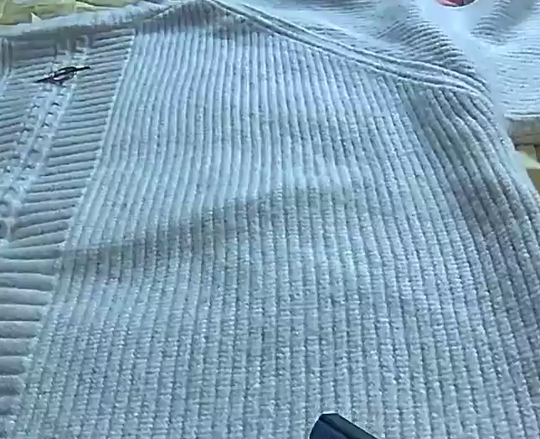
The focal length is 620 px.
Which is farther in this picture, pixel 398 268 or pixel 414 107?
pixel 414 107

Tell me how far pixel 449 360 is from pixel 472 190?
8.1 centimetres

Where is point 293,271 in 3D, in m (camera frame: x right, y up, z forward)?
(0.009, -0.019, 0.232)

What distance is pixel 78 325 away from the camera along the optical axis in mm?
223

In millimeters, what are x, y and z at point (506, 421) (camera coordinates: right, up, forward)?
(74, -58, 172)

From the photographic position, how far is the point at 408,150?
287mm

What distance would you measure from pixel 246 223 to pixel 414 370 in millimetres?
95

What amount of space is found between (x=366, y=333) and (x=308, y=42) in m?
0.229

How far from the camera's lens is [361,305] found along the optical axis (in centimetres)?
21.6

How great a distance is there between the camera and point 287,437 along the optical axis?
0.181m

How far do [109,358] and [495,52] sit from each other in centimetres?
28.1

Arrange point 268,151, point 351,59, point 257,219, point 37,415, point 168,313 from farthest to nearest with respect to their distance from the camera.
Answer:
point 351,59 > point 268,151 > point 257,219 > point 168,313 > point 37,415

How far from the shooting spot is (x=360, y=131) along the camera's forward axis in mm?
301

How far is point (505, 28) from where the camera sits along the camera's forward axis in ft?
1.214

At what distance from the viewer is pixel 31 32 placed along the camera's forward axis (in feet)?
1.426

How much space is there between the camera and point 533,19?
37.5 centimetres

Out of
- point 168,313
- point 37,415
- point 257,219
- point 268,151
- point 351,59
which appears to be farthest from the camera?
point 351,59

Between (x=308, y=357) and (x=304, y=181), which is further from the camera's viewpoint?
(x=304, y=181)

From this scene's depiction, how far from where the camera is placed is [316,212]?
0.842 ft

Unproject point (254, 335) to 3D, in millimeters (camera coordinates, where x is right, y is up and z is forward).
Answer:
(-5, -39, 212)

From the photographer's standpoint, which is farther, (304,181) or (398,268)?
(304,181)

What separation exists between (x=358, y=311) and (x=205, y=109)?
0.166 metres

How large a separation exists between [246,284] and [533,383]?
0.359ft
